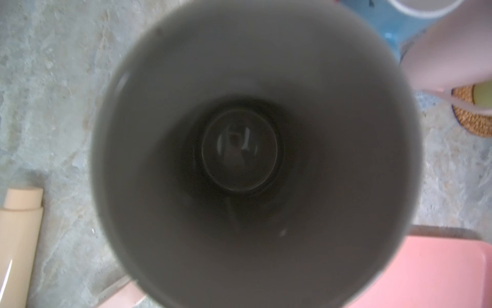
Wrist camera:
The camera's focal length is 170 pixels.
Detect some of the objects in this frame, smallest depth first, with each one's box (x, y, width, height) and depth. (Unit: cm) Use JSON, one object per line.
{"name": "blue cup", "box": [339, 0, 124, 61], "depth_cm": 12.5}
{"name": "pink plastic object", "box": [94, 276, 52, 32], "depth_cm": 18.0}

